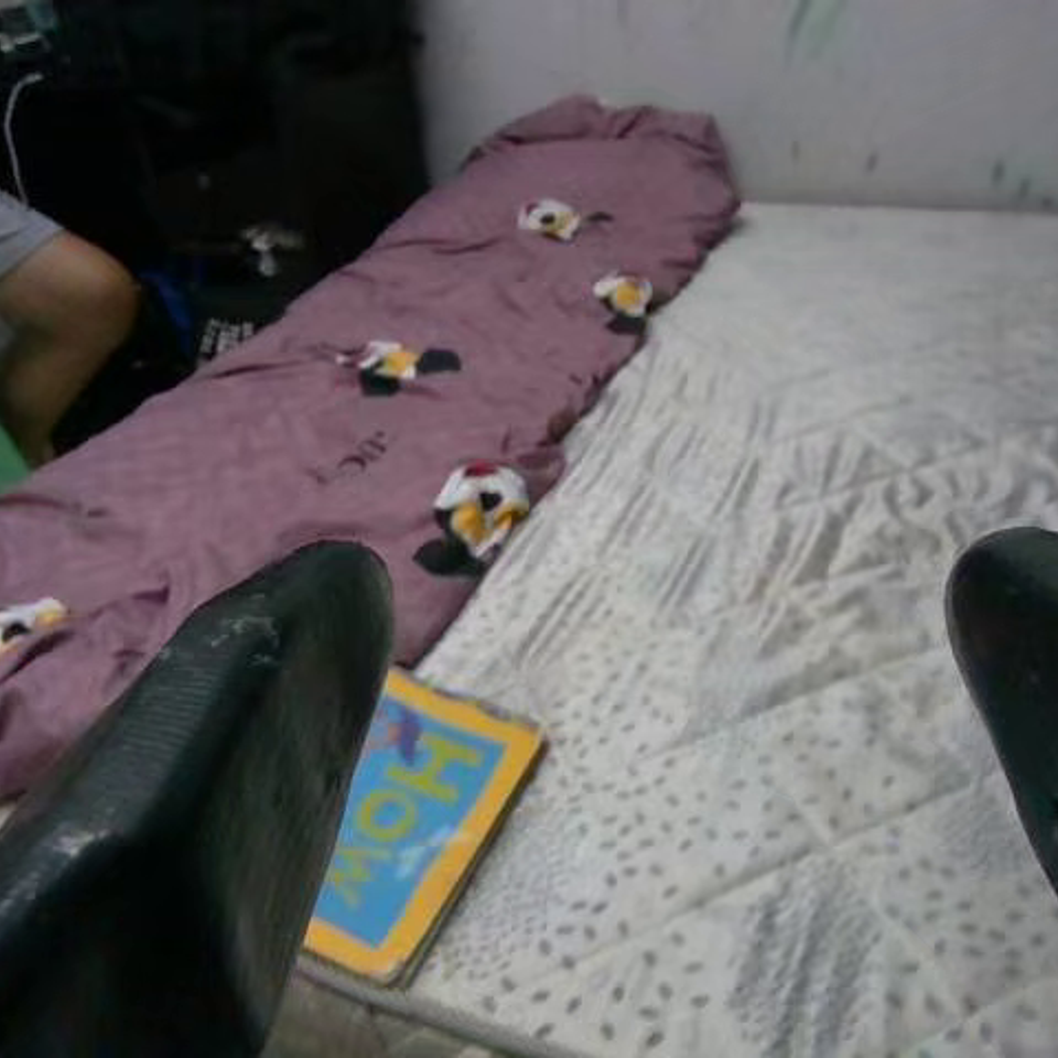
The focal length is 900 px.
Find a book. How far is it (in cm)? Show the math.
Pixel: (433, 838)
Opposite edges: (360, 974), (470, 700)
Apparent size = sqrt((470 - 360)^2 + (974 - 700)^2) = 295 px
True size ≈ 16.7 cm
Distance = focal length * true size / apparent size = 900 * 16.7 / 295 = 50.9 cm
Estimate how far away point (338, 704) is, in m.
0.086
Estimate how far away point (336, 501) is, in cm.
74.1
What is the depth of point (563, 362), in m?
0.962
